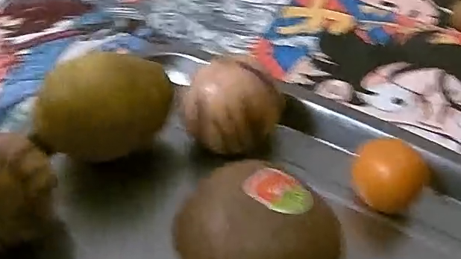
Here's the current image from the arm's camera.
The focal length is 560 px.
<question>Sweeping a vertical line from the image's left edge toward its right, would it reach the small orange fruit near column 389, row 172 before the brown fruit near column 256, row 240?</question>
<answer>no</answer>
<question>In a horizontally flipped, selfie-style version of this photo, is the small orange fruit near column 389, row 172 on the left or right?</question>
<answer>left</answer>
